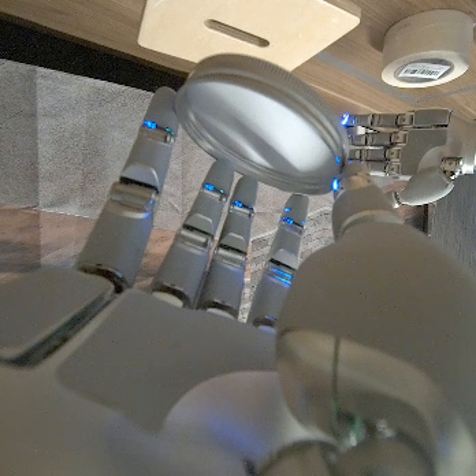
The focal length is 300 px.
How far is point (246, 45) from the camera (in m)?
0.279
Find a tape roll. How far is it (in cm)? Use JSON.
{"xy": [430, 45], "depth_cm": 39.4}
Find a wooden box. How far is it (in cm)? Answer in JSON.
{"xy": [245, 17], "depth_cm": 23.6}
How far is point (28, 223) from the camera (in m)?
0.451
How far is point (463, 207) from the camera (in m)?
1.751
